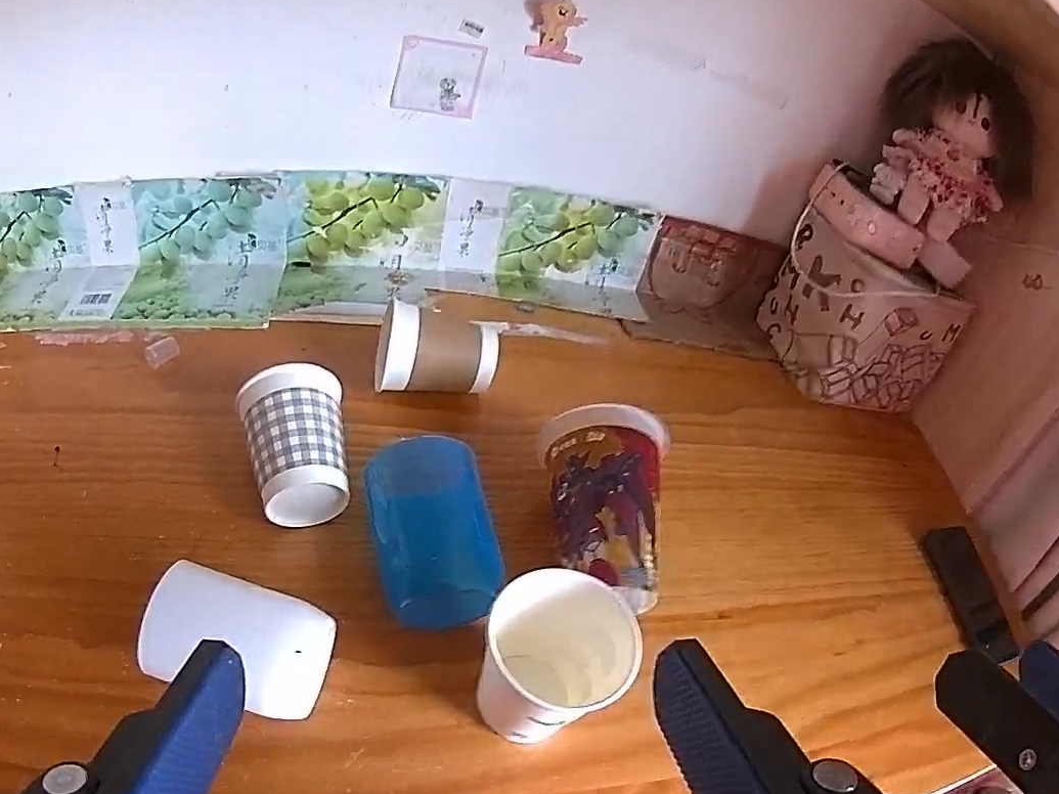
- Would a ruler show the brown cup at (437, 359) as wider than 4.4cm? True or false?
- true
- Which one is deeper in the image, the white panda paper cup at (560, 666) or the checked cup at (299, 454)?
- Of the checked cup at (299, 454) and the white panda paper cup at (560, 666), the one farther from the camera is the checked cup.
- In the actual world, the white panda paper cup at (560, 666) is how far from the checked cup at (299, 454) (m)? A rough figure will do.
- Going straight from the white panda paper cup at (560, 666) to the checked cup at (299, 454) covers 0.19m.
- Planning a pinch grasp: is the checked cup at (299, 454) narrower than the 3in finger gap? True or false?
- true
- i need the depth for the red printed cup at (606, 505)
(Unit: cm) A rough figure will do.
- The red printed cup at (606, 505) has a depth from the camera of 36cm.
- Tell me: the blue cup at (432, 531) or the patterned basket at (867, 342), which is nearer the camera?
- Comparing the blue cup at (432, 531) and the patterned basket at (867, 342), the smaller distance from the camera belongs to the blue cup.
